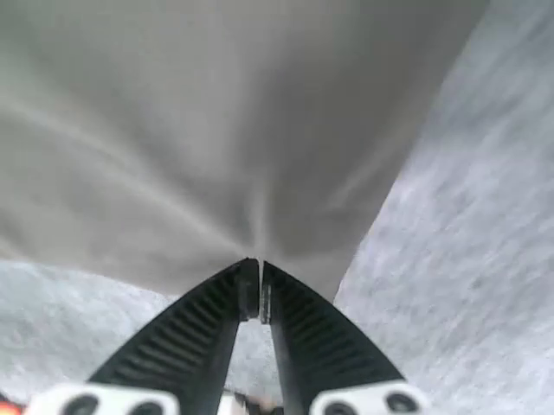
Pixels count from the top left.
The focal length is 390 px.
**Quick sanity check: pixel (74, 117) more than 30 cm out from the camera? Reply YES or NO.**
NO.

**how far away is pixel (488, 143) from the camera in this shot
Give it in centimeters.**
The camera is 12.6 cm from pixel (488, 143).

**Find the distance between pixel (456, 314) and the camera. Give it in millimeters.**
It's roughly 182 mm from the lens.

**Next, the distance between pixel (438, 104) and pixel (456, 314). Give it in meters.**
approx 0.109 m

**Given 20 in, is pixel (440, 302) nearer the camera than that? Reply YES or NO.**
YES.

